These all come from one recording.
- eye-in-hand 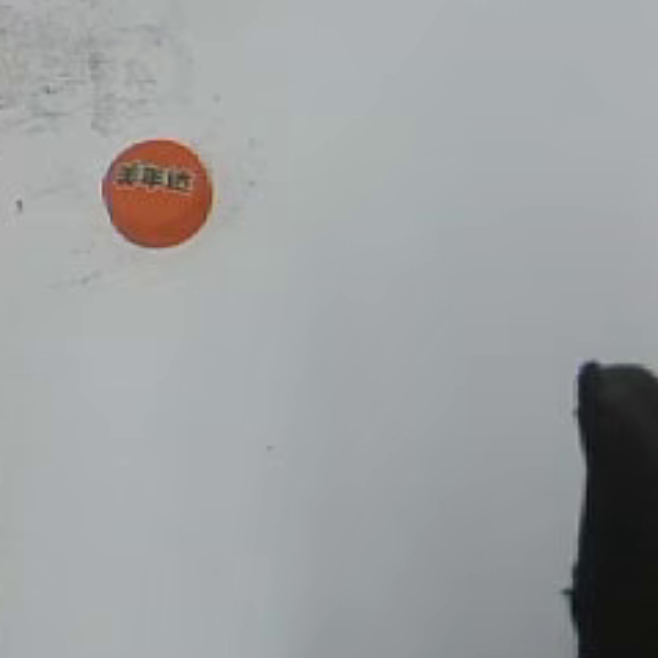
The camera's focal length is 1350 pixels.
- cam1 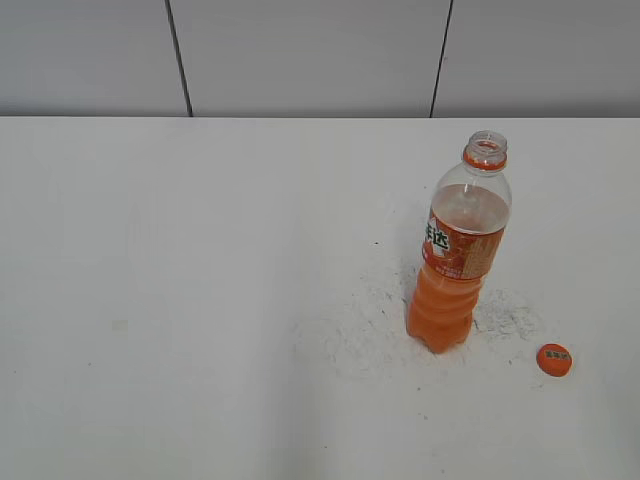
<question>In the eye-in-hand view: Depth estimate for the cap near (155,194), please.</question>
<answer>14.4 in</answer>
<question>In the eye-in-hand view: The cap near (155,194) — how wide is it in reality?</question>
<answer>1.2 in</answer>
